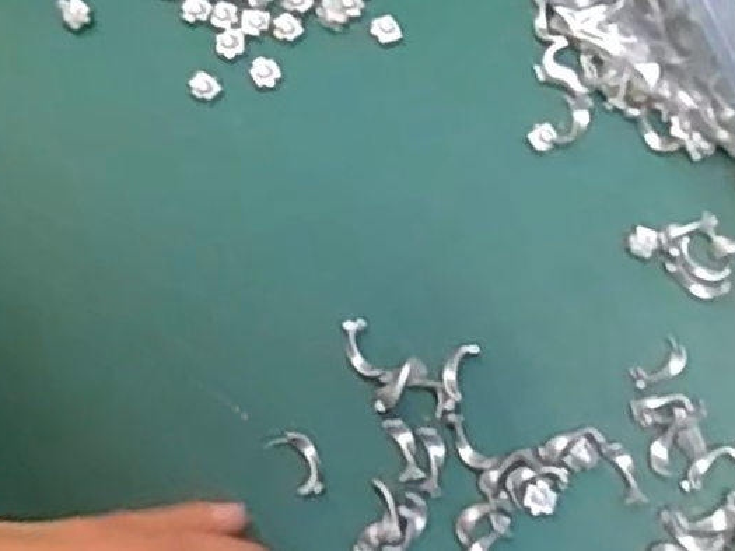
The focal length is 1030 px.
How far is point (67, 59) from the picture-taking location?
1.107 ft

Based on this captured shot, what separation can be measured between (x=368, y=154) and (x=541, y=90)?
0.061 m

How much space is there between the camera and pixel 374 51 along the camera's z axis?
0.341 metres

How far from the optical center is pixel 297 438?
302mm

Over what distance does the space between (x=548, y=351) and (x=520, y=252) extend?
0.033m

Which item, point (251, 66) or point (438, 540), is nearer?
point (438, 540)

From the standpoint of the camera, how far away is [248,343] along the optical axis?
12.31 inches

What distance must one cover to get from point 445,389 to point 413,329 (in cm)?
2.1

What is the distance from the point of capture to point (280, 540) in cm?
29.5

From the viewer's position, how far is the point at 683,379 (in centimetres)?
31.3

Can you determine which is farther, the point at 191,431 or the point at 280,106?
the point at 280,106

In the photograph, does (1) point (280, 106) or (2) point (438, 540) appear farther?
(1) point (280, 106)

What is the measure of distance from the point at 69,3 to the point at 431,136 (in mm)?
126

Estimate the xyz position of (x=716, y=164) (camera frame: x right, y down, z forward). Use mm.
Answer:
(114, -36, 333)

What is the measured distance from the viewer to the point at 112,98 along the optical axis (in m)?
0.334

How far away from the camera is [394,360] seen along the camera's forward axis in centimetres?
31.0

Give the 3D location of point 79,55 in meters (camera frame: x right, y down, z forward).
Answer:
(-0.094, -0.072, 0.338)

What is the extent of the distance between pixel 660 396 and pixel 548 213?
0.067 meters

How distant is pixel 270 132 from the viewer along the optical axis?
333mm

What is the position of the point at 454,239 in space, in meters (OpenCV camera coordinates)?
(0.027, -0.011, 0.323)
